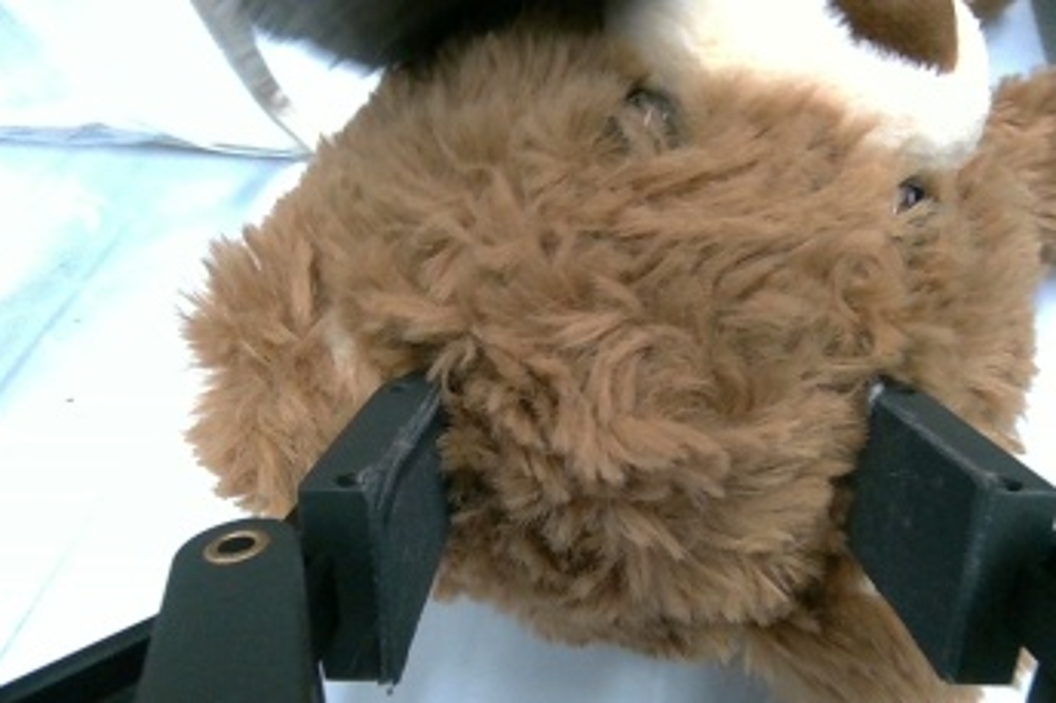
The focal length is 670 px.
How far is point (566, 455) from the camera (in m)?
0.080
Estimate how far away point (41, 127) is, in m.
0.273
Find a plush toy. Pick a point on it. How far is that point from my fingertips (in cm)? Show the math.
Where the fingertips would meet: pixel (643, 406), depth ~ 11.2 cm
Plush toy: pixel (633, 222), depth ~ 8.2 cm
Forward = object depth - fingertip depth = 8.2 - 11.2 = -3.0 cm
Right of the fingertips ~ -0.4 cm
Down from the fingertips ~ -2.4 cm
Straight-line distance = sqrt(forward**2 + right**2 + down**2) = sqrt((-3.0)**2 + (-0.4)**2 + (-2.4)**2) = 3.9 cm
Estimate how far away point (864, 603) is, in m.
0.091
